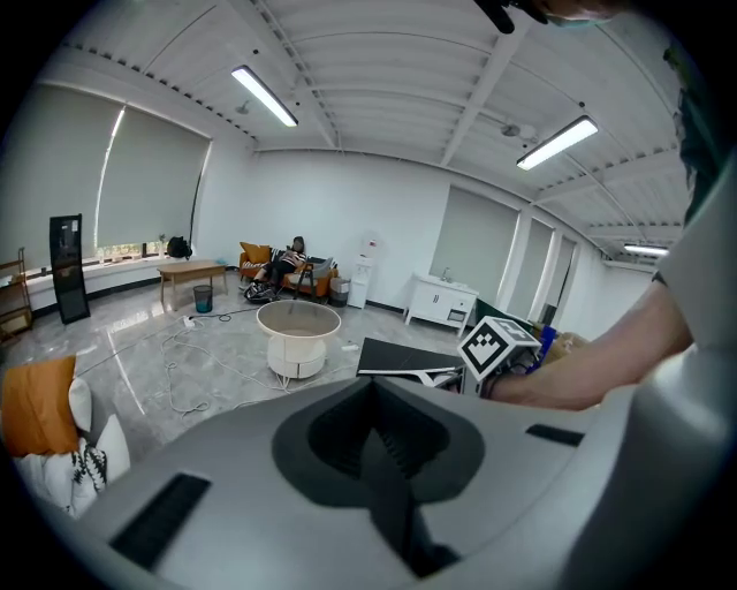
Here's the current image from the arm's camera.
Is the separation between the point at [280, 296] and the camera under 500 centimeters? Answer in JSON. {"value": true}
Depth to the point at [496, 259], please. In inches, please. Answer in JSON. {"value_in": 110.6}
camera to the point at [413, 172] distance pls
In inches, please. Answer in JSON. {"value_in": 101.2}
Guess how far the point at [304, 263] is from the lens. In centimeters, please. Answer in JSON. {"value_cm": 288.4}
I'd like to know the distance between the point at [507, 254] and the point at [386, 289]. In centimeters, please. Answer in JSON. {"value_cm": 243.2}
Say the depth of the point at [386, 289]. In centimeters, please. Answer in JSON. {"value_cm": 306.0}
